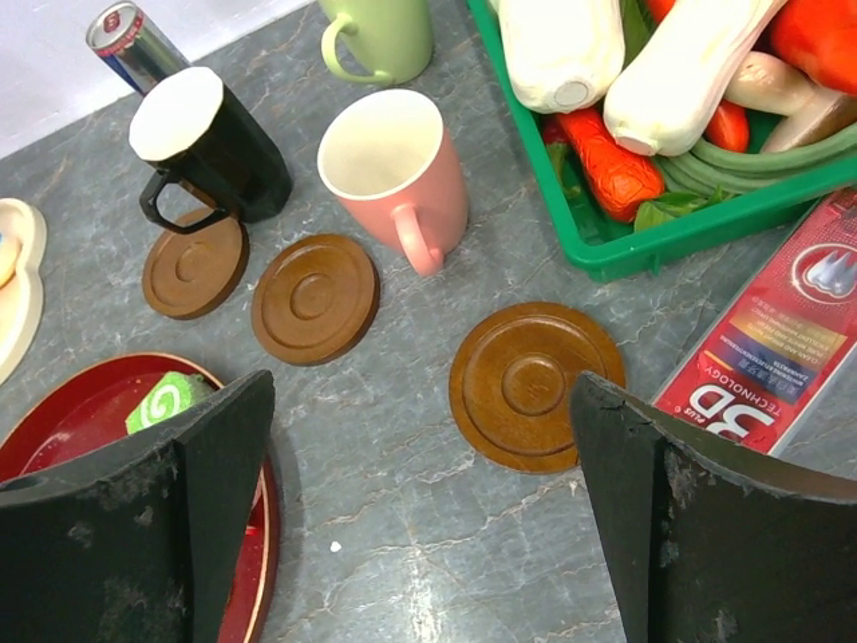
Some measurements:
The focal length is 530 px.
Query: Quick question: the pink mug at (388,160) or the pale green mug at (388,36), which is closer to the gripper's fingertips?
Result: The pink mug
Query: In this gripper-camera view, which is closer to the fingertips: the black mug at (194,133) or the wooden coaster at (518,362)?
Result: The wooden coaster
